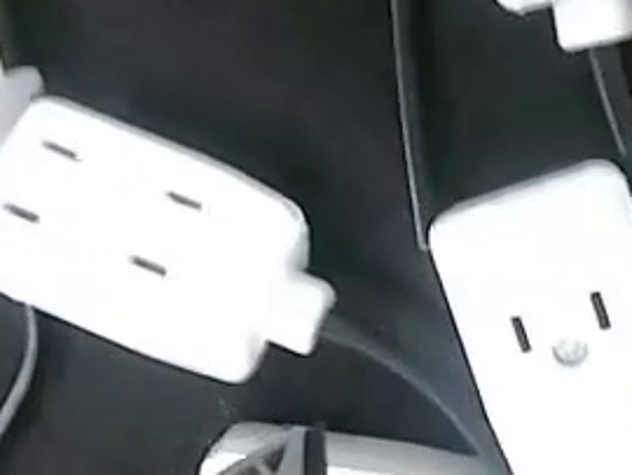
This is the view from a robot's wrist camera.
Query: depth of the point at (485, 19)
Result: 16.7 centimetres
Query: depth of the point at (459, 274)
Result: 15.5 centimetres
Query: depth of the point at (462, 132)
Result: 17.0 centimetres
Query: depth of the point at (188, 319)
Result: 16.3 centimetres
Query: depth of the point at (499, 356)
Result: 15.6 centimetres
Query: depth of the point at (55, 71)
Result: 18.7 centimetres
